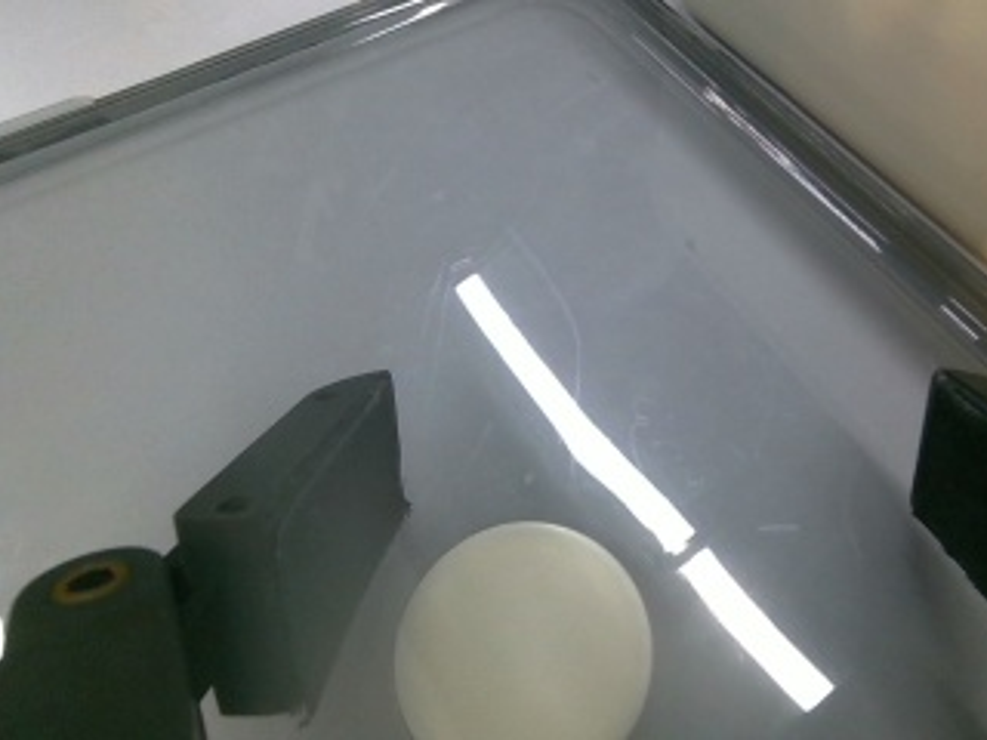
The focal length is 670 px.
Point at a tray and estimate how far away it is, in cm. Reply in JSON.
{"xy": [254, 232], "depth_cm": 13.5}
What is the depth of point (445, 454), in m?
0.112
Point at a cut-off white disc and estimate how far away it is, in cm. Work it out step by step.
Location: (522, 633)
Opposite edges: (399, 630), (649, 630)
Span in pixels = 649 - 399 = 250 px
Real span ~ 3.6 cm
Depth = focal length * real span / span in pixels = 670 * 3.6 / 250 = 9.6 cm
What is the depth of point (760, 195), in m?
0.139
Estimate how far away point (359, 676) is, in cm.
9.6
